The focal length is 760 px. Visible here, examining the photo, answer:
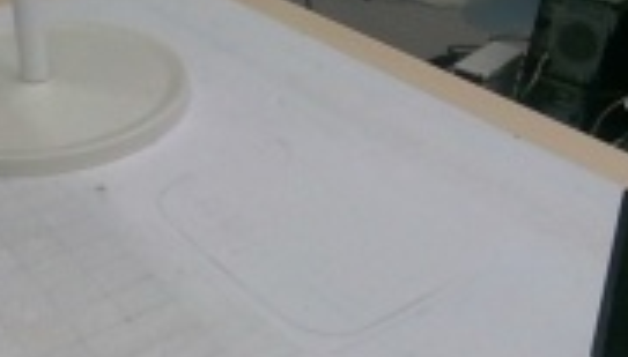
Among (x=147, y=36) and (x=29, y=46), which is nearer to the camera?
(x=29, y=46)

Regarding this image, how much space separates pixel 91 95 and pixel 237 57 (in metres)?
0.136

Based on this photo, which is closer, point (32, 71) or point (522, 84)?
point (32, 71)

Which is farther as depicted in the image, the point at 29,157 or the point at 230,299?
the point at 29,157

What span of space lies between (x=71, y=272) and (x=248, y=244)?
90mm

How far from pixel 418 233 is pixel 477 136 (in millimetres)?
116

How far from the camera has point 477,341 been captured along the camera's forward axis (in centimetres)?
34.5

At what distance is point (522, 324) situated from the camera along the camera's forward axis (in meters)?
0.358

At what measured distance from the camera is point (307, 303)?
1.150 feet

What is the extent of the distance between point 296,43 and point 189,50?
8.6cm

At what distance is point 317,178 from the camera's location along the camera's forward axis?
0.442 metres

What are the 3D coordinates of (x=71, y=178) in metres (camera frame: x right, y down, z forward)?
(-0.138, 0.000, 0.415)

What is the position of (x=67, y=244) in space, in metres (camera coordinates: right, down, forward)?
(-0.124, 0.033, 0.365)

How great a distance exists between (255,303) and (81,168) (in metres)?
0.145

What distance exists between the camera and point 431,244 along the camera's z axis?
401 millimetres

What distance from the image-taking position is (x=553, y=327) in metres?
0.359

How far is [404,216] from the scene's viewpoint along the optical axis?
0.418 m

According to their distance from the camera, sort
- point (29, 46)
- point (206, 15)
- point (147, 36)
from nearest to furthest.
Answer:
1. point (29, 46)
2. point (147, 36)
3. point (206, 15)

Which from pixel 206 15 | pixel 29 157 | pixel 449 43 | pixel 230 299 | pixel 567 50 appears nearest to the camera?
pixel 230 299

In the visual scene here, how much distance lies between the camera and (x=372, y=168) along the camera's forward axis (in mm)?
458

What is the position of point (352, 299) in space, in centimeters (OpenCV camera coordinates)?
(1.6, 5.6, 35.8)

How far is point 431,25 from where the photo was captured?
8.311ft

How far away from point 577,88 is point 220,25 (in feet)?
4.121
